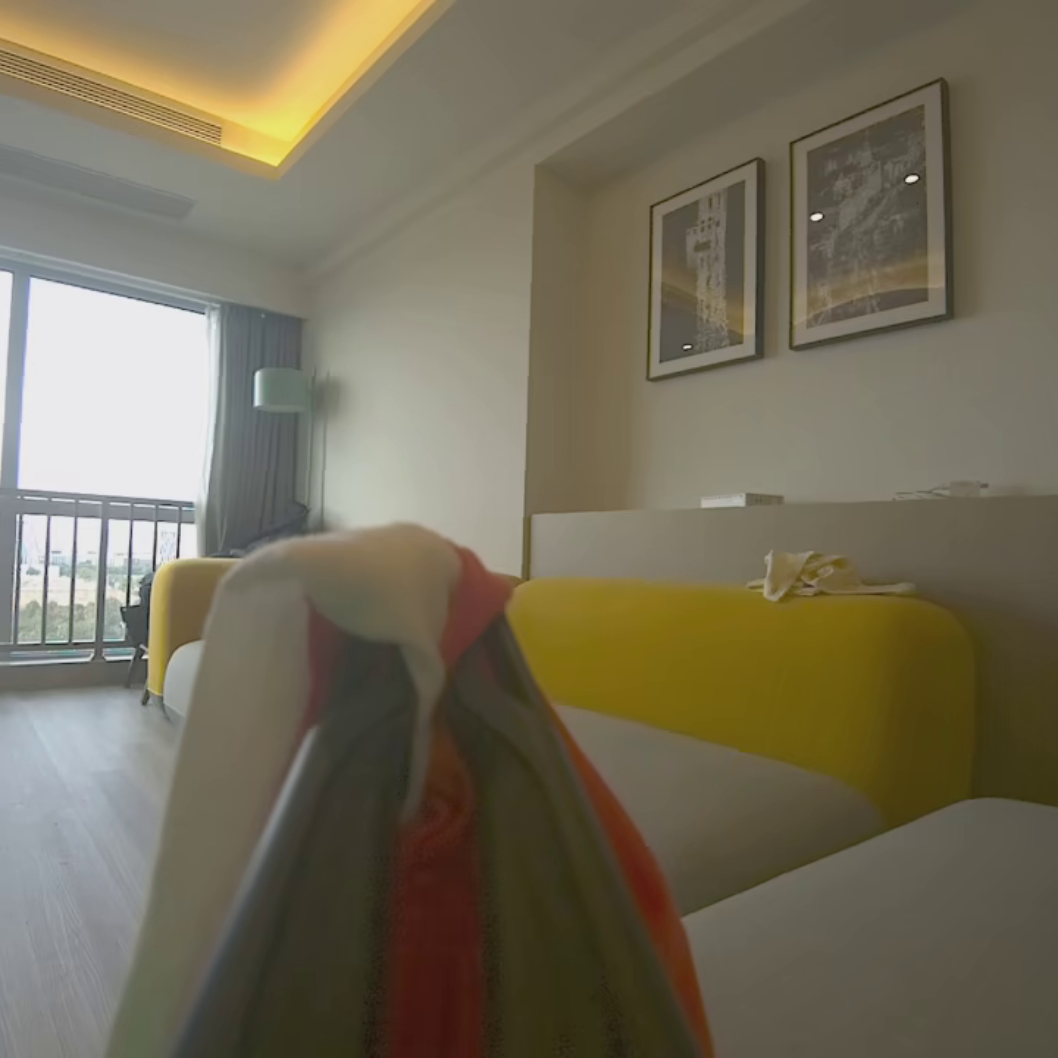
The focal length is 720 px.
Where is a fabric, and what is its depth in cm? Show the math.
Position in the image: (244, 509)
Opposite edges: (212, 429), (297, 429)
Apparent span = 297 - 212 = 85 px
Physical span ~ 41.5 cm
Depth = focal length * physical span / apparent span = 720 * 41.5 / 85 = 351.5 cm
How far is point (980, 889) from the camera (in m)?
0.73
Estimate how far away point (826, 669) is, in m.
1.26
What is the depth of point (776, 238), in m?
2.01
